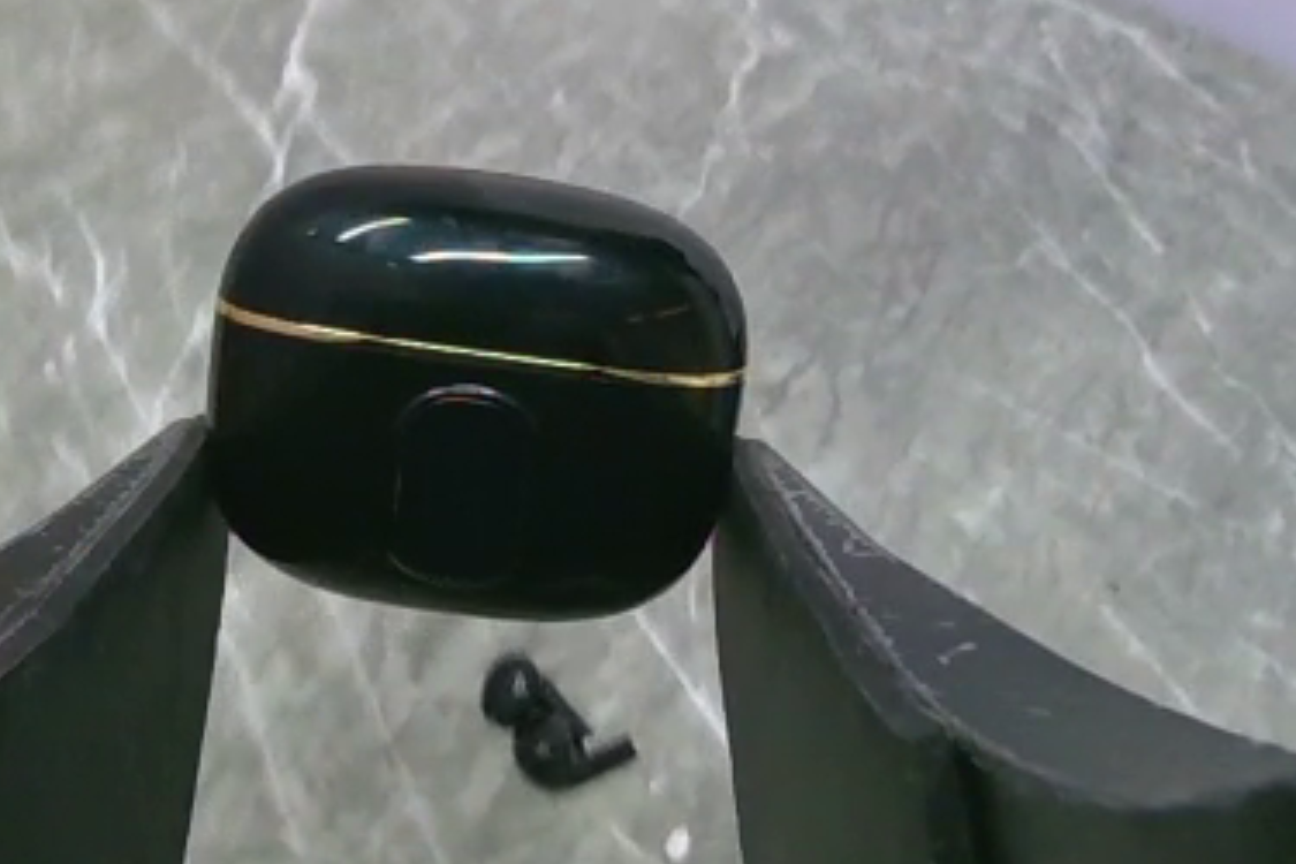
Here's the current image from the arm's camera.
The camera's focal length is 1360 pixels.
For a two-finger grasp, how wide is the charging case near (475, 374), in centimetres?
5.1 cm.
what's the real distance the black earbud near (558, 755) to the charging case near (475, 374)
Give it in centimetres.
22.7 cm.
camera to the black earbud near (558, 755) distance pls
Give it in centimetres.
32.8 cm.
